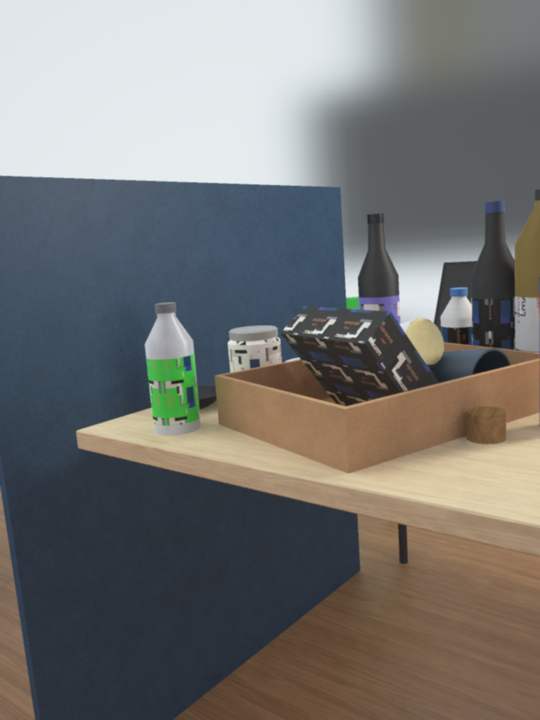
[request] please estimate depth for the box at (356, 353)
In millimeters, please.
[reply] As far as I can tell, the box at (356, 353) is 864 mm from the camera.
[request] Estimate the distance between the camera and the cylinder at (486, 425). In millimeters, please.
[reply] Measured from the camera, the cylinder at (486, 425) is 809 mm away.
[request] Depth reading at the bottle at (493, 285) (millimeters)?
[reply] The depth at the bottle at (493, 285) is 1041 mm.
